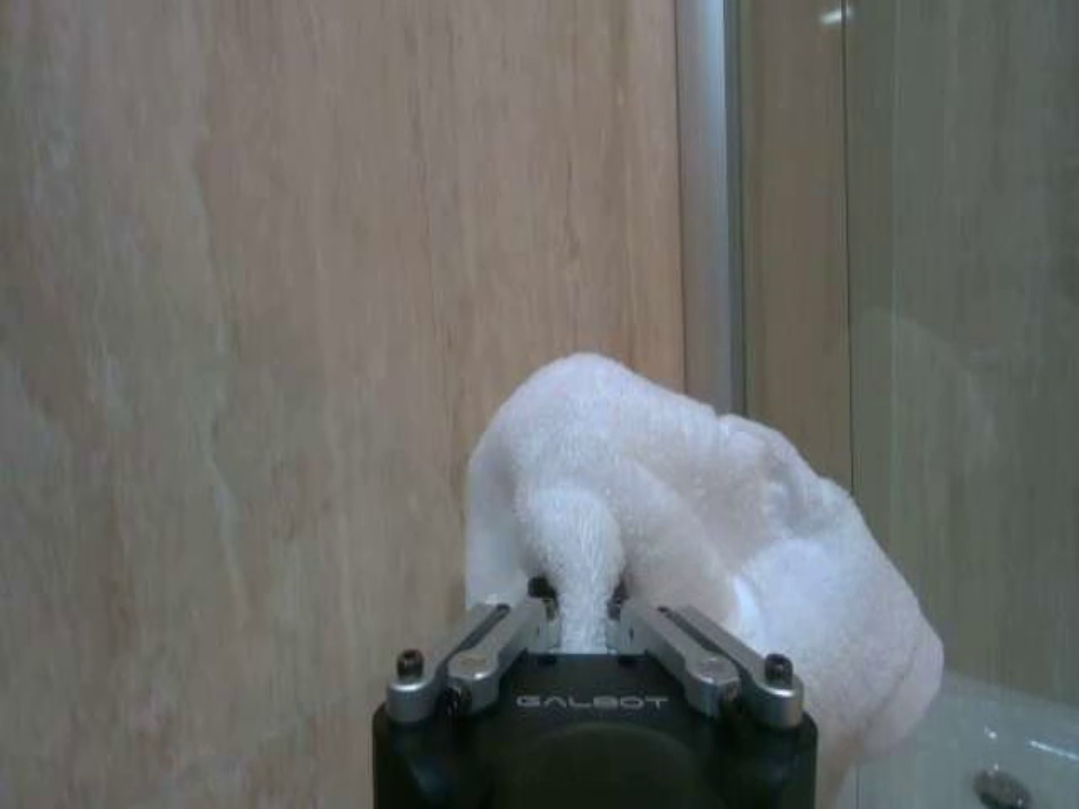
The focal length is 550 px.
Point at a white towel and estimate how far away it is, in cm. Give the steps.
Location: (609, 479)
Endpoints: (482, 436), (932, 695)
Size in pixels = sqrt((932 - 482)^2 + (695 - 436)^2) = 519 px
Physical size: about 19.4 cm
Depth = focal length * physical size / size in pixels = 550 * 19.4 / 519 = 20.6 cm
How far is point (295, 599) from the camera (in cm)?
23.9
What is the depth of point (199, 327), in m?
0.209
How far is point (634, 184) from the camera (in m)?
0.399
